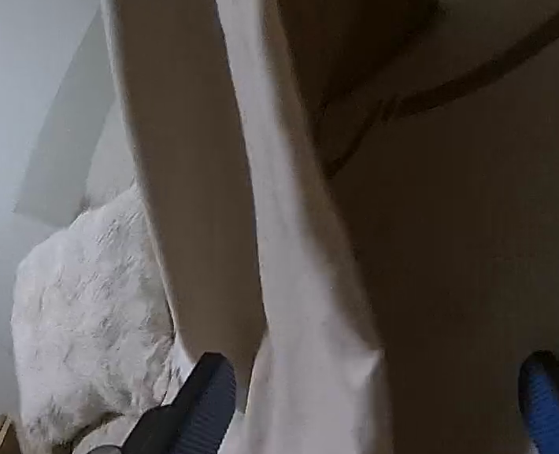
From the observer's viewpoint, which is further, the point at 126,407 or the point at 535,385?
the point at 126,407

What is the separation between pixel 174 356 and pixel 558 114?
23.33 inches

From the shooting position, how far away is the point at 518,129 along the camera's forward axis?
0.468 feet

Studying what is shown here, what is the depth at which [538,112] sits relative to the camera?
0.443 ft

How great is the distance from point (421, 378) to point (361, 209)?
0.339 ft

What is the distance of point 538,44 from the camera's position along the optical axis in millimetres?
143

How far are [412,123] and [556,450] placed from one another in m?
0.164

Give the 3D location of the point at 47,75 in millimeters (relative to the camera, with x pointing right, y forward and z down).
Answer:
(-654, 1180, -405)

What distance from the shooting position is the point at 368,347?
105 mm

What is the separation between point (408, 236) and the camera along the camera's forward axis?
0.189 metres

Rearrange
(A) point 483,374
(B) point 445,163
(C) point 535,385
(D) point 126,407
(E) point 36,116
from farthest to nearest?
(E) point 36,116 > (D) point 126,407 > (B) point 445,163 > (A) point 483,374 > (C) point 535,385

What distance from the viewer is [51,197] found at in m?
1.198

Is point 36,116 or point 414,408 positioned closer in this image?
point 414,408

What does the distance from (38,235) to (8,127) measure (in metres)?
0.304

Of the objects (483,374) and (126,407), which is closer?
(483,374)

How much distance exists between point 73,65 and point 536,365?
4.453 feet

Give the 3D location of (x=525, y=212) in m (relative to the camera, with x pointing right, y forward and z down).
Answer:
(0.072, 0.130, -0.004)

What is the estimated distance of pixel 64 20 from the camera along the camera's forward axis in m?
1.183

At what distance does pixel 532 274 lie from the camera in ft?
0.394

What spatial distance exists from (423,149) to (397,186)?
0.021 m

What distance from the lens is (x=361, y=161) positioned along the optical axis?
25.4 cm

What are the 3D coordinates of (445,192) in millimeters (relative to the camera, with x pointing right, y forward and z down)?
(62, 174, -13)

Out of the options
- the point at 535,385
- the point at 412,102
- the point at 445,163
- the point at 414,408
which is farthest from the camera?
the point at 412,102
